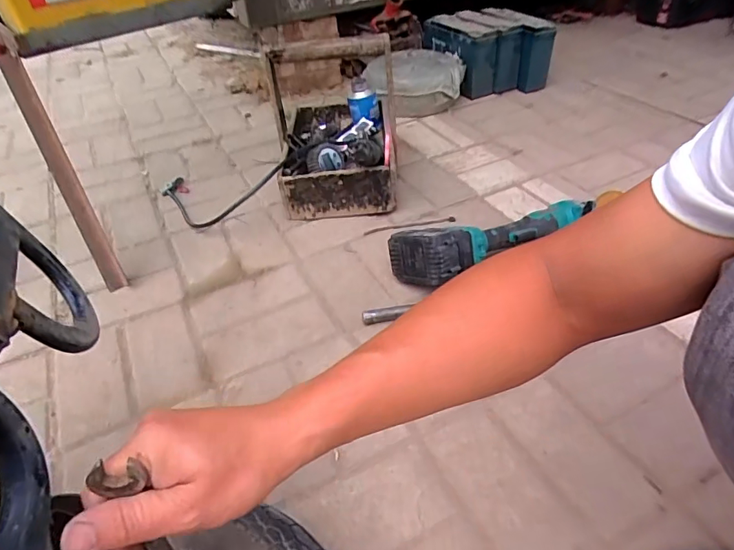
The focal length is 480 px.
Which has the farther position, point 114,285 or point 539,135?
point 539,135

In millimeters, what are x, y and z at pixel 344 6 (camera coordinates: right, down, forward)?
(-68, -798, 1429)

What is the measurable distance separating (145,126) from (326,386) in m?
1.303

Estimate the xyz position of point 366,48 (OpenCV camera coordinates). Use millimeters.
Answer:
(-1, -429, 907)

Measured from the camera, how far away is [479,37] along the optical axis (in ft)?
4.310

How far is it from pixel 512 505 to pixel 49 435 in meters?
0.558

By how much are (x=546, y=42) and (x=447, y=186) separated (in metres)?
0.650

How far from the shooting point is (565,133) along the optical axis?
3.843 ft

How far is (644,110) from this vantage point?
128.7 centimetres

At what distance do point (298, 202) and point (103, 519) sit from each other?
0.731 metres

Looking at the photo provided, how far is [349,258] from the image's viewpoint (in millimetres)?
852

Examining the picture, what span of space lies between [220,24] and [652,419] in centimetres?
194.9

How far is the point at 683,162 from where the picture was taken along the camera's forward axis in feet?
0.810

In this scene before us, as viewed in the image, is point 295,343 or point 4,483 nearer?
point 4,483

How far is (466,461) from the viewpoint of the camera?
56.6 cm

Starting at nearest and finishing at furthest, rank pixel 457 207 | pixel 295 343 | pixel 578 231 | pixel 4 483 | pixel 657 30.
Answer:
1. pixel 578 231
2. pixel 4 483
3. pixel 295 343
4. pixel 457 207
5. pixel 657 30

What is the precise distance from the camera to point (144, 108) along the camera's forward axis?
4.603 ft

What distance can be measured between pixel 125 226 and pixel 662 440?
949 mm

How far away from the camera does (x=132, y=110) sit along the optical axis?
1.388m

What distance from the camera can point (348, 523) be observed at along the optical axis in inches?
19.82

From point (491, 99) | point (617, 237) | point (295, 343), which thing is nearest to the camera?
point (617, 237)

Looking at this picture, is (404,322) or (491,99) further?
(491,99)

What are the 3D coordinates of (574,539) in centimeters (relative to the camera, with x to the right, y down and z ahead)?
(20.6, 26.3, 47.5)
